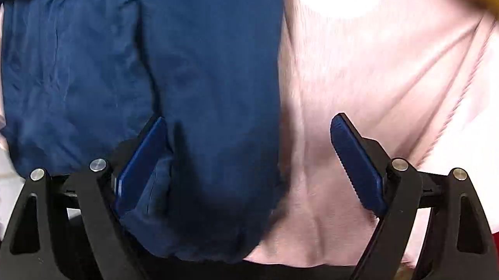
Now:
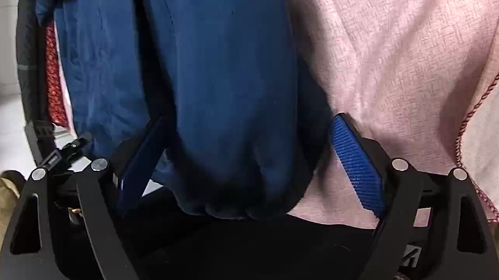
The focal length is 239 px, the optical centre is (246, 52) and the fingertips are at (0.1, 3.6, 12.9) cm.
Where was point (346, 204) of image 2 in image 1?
[285, 249]
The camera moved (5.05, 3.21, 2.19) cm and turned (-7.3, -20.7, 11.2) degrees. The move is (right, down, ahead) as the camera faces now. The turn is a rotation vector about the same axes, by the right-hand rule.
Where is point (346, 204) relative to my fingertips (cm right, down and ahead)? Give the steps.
Match in image 1: (285, 249)
Lens distortion: significant, but it mostly cancels in the depth
With the camera's turn undone = (285, 249) rotated by (7.3, 20.7, -11.2) degrees = (414, 208)
Disparity in x = 414 - 346 = 68 px
Pixels from centre = 414 - 246 = 168 px
Depth = (focal length · move right - pixels from centre · move ahead) / disparity = (239 · 5.05 - 168 · 2.19) / 68 = (1206.95 - 367.92) / 68 = 839.03 / 68 = 12.3 cm
Right of the camera ≈ 6.5 cm
Down from the camera ≈ 10.0 cm
From the fingertips = (right, down, depth) - fingertips = (6.5, 10.0, 12.3) - (0.1, 3.6, 12.9) = (6.4, 6.4, -0.6) cm
Between the fingers? no
